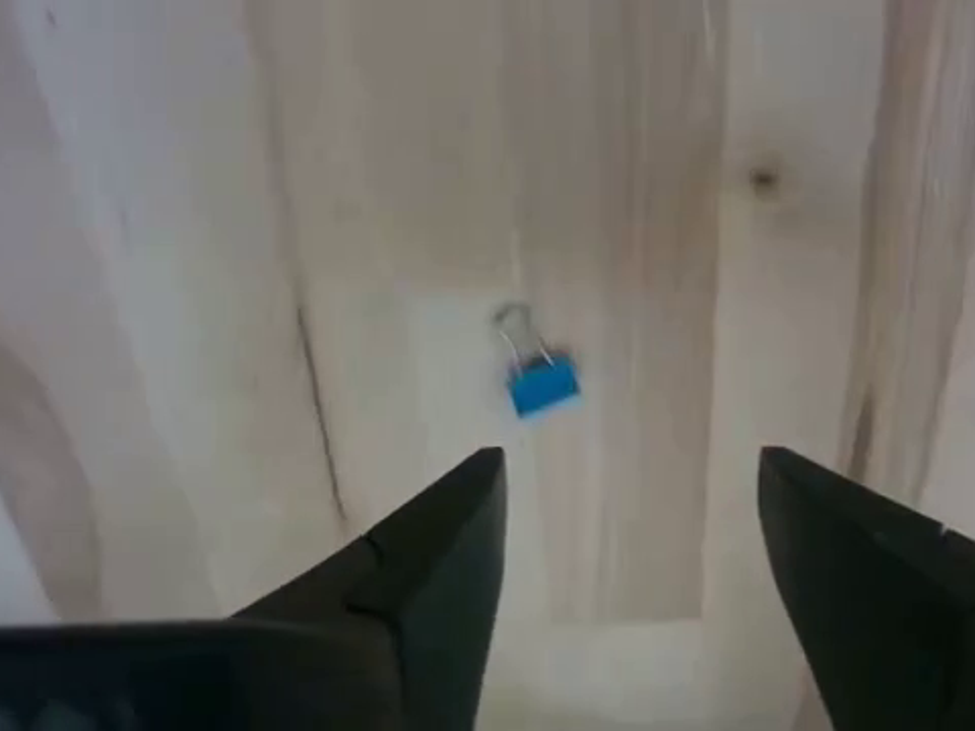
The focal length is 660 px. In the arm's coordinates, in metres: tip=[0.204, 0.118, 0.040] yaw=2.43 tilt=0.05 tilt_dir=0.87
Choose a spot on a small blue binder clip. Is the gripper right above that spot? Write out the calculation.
Small blue binder clip: at (539, 382)
Going straight down, the gripper lands at: (630, 348)
Error right in the image ≈ -0.022 m
Error up in the image ≈ -0.007 m
Image right, in the arm's axes = (cos(yaw), sin(yaw)) = (cos(2.43), sin(2.43)) = (-0.757, 0.653)
Image up, in the arm's axes = (-sin(yaw), cos(yaw)) = (-0.653, -0.757)
Move = error right × image right + error up × image up = -0.022 × (-0.757, 0.653) + (-0.007) × (-0.653, -0.757) = (0.021, -0.009) m
New position = tip + move = (0.204, 0.118) + (0.021, -0.009) = (0.225, 0.109) m
Length of the move = √(0.021² + (-0.009)²) = 0.023 m
Lined up (within 0.02 m)? 0.023 ≥ 0.02, so no
